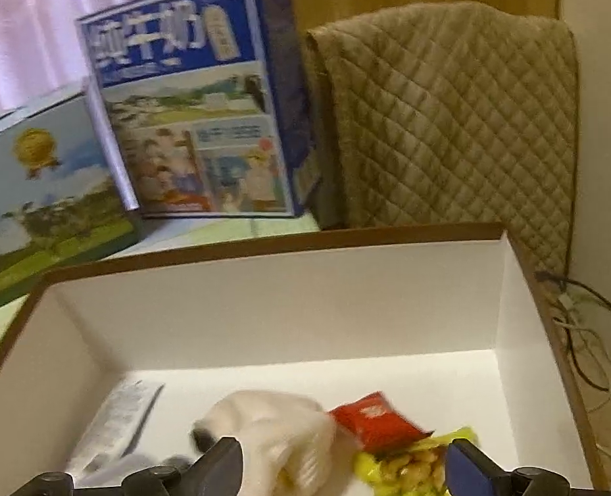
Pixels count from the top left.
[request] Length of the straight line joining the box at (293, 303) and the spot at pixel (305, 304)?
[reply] 0.008m
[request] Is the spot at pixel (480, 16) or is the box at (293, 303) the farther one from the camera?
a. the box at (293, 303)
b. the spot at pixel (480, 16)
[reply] b. the spot at pixel (480, 16)
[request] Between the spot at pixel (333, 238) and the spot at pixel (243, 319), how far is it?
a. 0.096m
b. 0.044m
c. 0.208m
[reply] a. 0.096m
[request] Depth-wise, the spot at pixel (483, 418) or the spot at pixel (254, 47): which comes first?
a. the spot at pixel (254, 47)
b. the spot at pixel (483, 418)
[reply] b. the spot at pixel (483, 418)
